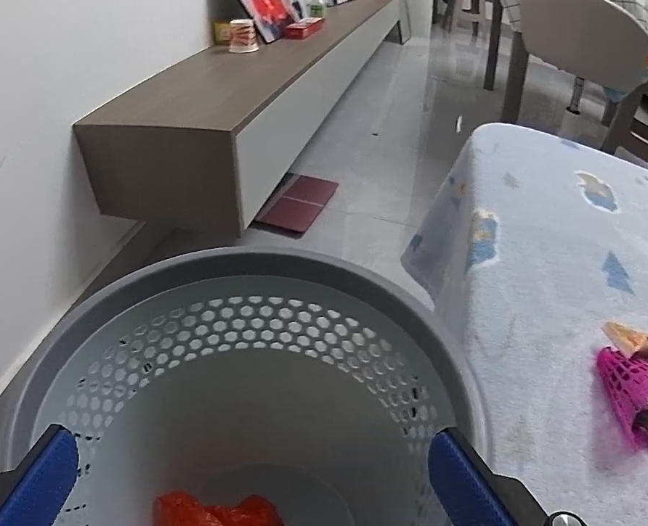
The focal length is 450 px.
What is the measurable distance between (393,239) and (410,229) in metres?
0.068

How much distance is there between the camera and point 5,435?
0.586 feet

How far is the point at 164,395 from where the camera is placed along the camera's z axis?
0.327 metres

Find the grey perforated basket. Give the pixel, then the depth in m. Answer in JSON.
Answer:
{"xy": [253, 285], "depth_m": 0.312}

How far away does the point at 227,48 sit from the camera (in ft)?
3.478

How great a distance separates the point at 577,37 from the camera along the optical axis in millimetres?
871

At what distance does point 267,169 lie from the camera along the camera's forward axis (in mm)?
813

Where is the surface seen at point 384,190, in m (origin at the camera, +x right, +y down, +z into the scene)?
(0.176, -0.207, 1.259)

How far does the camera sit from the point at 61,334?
236 millimetres

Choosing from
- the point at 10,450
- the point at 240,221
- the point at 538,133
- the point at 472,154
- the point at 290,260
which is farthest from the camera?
the point at 240,221

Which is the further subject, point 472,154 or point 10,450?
point 472,154

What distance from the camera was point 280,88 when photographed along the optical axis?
31.18 inches

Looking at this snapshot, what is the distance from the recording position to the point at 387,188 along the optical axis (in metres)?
1.267

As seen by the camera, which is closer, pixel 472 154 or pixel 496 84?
pixel 472 154

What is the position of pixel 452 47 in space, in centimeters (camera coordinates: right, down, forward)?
(101.5, -163.3, 301.5)

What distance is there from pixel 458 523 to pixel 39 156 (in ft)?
2.516

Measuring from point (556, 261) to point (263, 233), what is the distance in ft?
2.633

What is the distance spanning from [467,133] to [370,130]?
40.9cm
